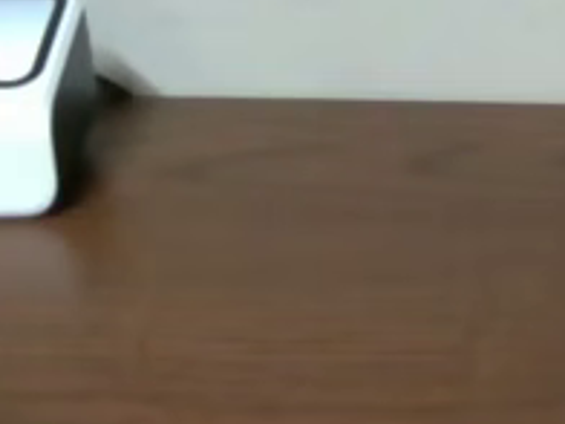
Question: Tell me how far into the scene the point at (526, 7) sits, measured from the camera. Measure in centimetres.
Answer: Close to 56.0 centimeters.

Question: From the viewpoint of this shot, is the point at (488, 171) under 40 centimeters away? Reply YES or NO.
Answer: NO

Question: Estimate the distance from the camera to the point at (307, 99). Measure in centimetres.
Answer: 61.4 centimeters or so.

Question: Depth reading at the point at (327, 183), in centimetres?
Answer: Looks like 51.2 centimeters.

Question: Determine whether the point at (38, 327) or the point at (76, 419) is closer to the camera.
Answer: Going with the point at (76, 419).

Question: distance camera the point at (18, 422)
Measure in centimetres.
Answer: The camera is 36.2 centimeters from the point at (18, 422).

